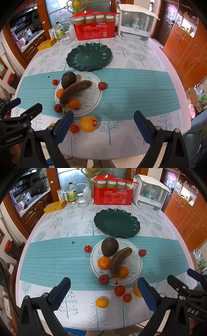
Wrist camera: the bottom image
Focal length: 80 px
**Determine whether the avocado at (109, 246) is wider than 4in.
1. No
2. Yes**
1

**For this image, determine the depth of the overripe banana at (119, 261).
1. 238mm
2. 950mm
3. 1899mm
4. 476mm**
1

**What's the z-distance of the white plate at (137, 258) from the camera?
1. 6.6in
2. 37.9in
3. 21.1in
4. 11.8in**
4

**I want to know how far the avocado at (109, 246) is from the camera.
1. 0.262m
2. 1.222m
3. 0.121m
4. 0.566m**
1

